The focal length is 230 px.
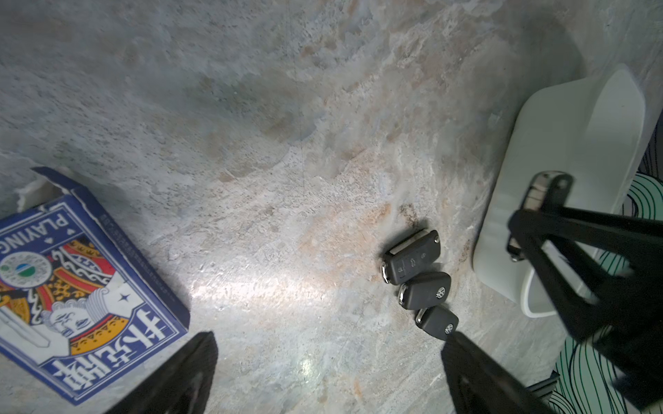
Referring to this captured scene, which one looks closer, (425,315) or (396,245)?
(396,245)

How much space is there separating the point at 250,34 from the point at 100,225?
0.394 ft

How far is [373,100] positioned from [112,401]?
254mm

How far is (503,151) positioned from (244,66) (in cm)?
28.3

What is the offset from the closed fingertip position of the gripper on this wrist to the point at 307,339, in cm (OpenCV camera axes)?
(-1.7, 5.4, 10.4)

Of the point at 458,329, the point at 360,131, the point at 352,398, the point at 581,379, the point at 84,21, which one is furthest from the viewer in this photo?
the point at 581,379

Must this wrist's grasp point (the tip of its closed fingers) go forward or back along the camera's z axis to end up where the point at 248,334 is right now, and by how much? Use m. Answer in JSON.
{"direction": "forward", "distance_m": 0.078}

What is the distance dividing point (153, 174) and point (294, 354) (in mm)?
164

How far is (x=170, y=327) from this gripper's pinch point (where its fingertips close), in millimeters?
95

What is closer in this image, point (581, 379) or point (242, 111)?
point (242, 111)

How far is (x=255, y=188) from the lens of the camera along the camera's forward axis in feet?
0.499

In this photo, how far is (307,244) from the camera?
179 millimetres

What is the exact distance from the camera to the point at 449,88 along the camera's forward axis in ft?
0.679

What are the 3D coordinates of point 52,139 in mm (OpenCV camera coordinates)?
(-127, -31, 107)

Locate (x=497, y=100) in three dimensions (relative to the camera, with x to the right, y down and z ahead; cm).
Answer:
(17.6, -10.6, 24.1)

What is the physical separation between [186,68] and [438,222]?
0.782 ft

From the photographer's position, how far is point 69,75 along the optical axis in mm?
105

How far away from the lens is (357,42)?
0.528 ft

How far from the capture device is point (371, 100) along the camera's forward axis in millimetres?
176

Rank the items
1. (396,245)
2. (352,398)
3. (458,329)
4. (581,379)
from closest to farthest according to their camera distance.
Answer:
(396,245)
(352,398)
(458,329)
(581,379)

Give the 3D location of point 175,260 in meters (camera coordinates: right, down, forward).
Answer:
(-0.092, 0.028, 0.141)

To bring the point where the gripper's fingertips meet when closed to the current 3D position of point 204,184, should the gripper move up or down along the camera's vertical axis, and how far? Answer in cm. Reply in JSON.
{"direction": "up", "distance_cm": 6.5}

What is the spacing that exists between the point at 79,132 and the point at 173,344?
125 mm

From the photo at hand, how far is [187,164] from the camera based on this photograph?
13.3cm

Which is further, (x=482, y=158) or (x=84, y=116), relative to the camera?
(x=482, y=158)

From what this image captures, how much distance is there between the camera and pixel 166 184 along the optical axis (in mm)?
130

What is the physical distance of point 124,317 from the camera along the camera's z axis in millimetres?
118
